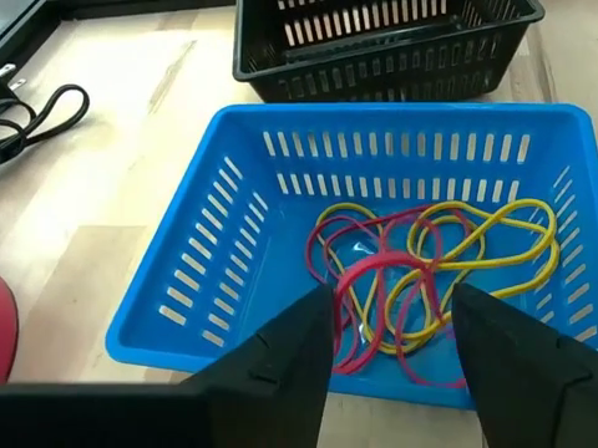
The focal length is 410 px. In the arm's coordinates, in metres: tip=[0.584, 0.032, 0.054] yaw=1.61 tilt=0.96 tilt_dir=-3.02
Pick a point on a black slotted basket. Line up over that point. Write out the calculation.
Black slotted basket: at (381, 56)
Spot straight below the gripper: (406, 362)
Offset right in the picture ≈ -0.001 m
Offset up in the picture ≈ 0.138 m
Picture right, in the arm's axes = (cos(yaw), sin(yaw)) = (cos(1.61), sin(1.61)) = (-0.039, 0.999)
Picture up, in the arm's axes = (-sin(yaw), cos(yaw)) = (-0.999, -0.039)
Move = offset right × picture right + offset up × picture up = -0.001 × (-0.039, 0.999) + 0.138 × (-0.999, -0.039) = (-0.138, -0.006) m
Target = tip + move = (0.584, 0.032) + (-0.138, -0.006) = (0.446, 0.026) m
Distance to move = √((-0.138)² + (-0.006)²) = 0.138 m
Lined up before moving (within 0.02 m)? 0.138 ≥ 0.02, so no
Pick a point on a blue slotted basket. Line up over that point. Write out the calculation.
Blue slotted basket: at (196, 280)
Spot straight below the gripper: (406, 362)
Offset right in the picture ≈ -0.078 m
Offset up in the picture ≈ 0.026 m
Picture right, in the arm's axes = (cos(yaw), sin(yaw)) = (cos(1.61), sin(1.61)) = (-0.039, 0.999)
Picture up, in the arm's axes = (-sin(yaw), cos(yaw)) = (-0.999, -0.039)
Move = offset right × picture right + offset up × picture up = -0.078 × (-0.039, 0.999) + 0.026 × (-0.999, -0.039) = (-0.023, -0.079) m
Target = tip + move = (0.584, 0.032) + (-0.023, -0.079) = (0.561, -0.047) m
Distance to move = √((-0.023)² + (-0.079)²) = 0.082 m
Lined up before moving (within 0.02 m)? 0.082 ≥ 0.02, so no
